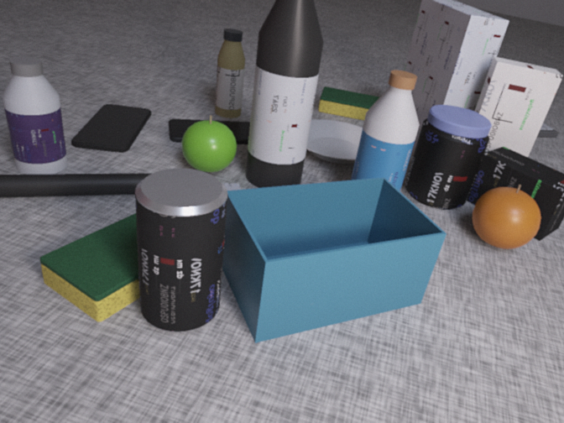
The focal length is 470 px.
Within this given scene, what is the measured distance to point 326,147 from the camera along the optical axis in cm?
74.5

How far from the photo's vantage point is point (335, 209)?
48.9 centimetres

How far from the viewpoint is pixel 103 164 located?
2.023ft

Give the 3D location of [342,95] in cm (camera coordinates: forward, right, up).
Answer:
(90.2, 11.8, 22.5)

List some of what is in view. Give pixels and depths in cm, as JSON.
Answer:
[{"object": "bin", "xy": [329, 274], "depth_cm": 38.3}, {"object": "bottle", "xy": [230, 75], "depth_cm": 76.6}, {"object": "box", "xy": [533, 182], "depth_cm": 57.5}, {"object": "phone", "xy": [112, 128], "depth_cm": 69.1}]

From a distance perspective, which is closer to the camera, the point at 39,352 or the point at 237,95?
the point at 39,352

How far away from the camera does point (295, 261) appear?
360mm

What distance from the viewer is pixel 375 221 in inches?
20.26

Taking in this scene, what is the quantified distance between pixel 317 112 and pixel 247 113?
142 mm

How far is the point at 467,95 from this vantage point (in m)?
0.676

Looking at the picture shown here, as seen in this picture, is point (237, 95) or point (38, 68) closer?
point (38, 68)

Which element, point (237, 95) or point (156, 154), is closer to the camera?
point (156, 154)

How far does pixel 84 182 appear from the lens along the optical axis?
21.05 inches

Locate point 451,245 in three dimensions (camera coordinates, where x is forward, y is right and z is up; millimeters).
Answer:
(554, 205, -41)

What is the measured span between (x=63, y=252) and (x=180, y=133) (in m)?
0.328

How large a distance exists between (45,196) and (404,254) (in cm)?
39.5

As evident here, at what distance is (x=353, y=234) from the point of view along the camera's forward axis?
0.520 metres

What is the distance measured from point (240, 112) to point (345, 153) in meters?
0.205
